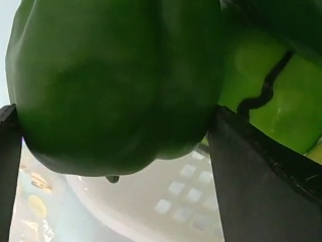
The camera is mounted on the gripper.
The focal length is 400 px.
Prompt: Tell me the distance between the camera and pixel (194, 98). Reply in plain English.
Response: Depth: 11.6 cm.

Prompt: Work out how far the dark green bell pepper at pixel (116, 31) is from the camera's viewpoint. Reply in plain English.
Response: Depth: 10.3 cm.

Prompt: What's the camera depth reading for pixel (315, 201)? Reply in plain English.
Response: Approximately 7.1 cm.

Prompt: Which is the more faraway one, pixel (41, 209) or pixel (179, 46)? Reply in plain English.
Response: Pixel (41, 209).

Prompt: How far does the camera sit from pixel (32, 114)? Reply in plain English.
Response: Around 11.2 cm.

Prompt: does pixel (279, 95) sit further than 20 cm away from the lens
Return a boolean.
Response: False

Prompt: How far away does pixel (36, 173) sit from the point where this was shot? Reply in plain English.
Response: Around 35.8 cm.

